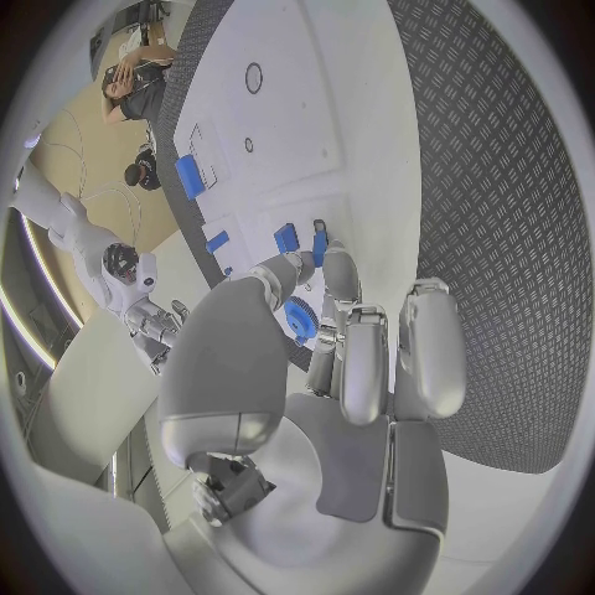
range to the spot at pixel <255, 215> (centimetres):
18.9
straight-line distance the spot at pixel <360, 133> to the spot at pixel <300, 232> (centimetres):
8.8
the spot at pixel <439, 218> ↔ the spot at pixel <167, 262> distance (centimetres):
162.6
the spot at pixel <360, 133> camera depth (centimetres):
8.4
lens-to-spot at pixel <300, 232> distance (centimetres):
15.5
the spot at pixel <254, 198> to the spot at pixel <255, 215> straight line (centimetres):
1.7
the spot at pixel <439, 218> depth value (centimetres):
8.4
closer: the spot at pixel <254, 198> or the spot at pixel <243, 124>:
spot at pixel <243, 124>
